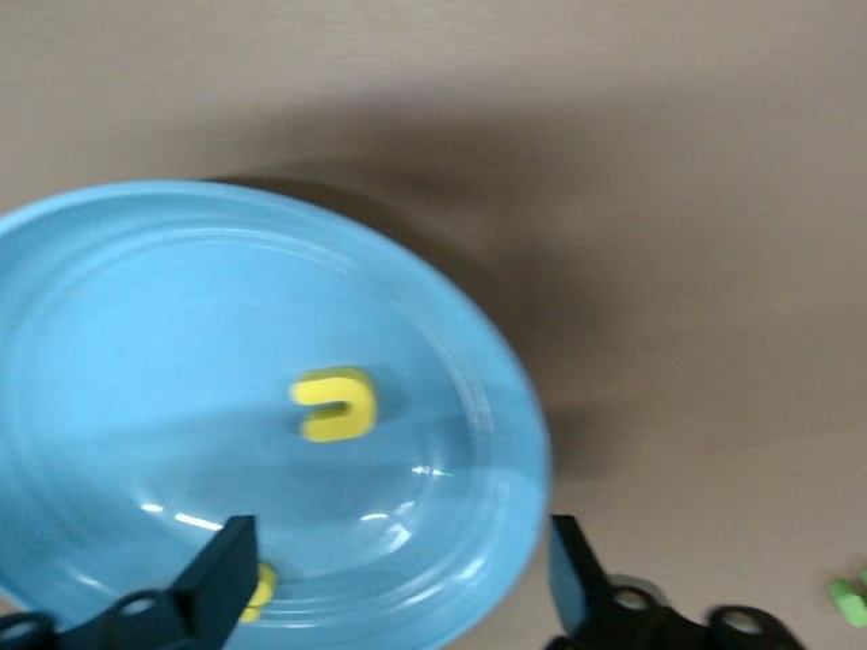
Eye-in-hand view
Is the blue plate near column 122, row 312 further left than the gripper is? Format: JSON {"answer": true}
